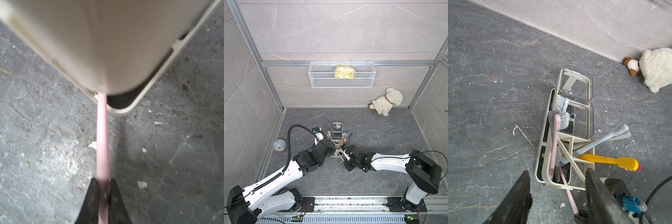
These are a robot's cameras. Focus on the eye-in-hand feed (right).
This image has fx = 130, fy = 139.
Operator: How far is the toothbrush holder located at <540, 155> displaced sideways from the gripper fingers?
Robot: left: 4.0cm
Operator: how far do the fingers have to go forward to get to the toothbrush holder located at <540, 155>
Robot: 14.4cm
